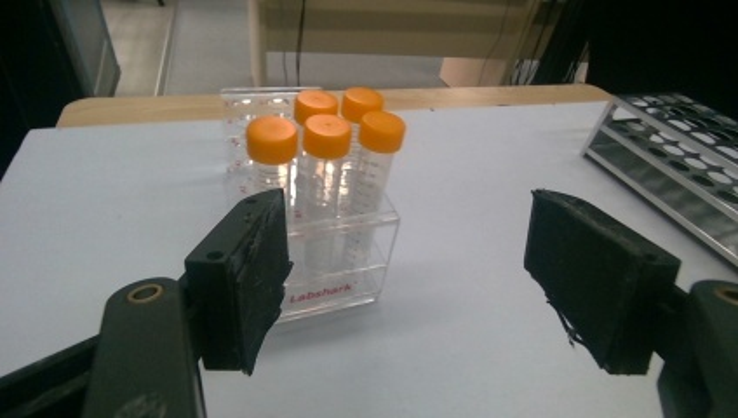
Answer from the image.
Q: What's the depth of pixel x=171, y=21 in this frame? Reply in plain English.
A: Seen from the camera, pixel x=171, y=21 lies at a depth of 2.514 metres.
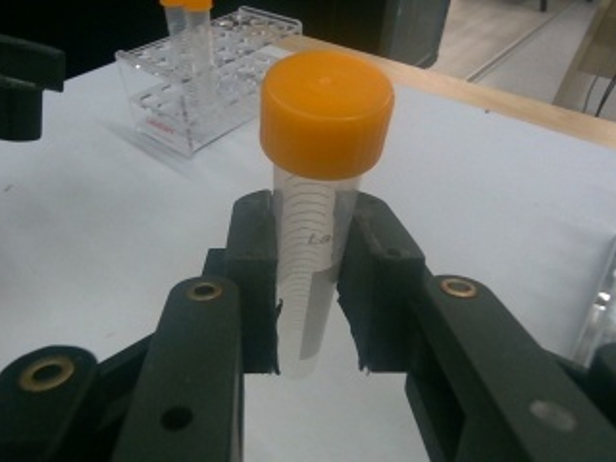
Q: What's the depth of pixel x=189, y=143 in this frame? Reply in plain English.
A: Seen from the camera, pixel x=189, y=143 lies at a depth of 0.343 metres.
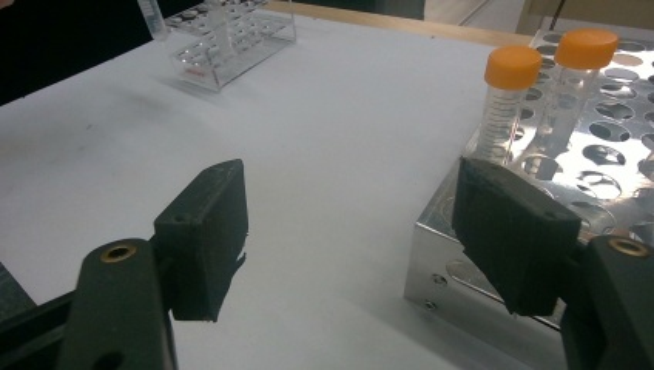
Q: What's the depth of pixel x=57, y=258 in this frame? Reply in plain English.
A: Seen from the camera, pixel x=57, y=258 lies at a depth of 0.246 metres.
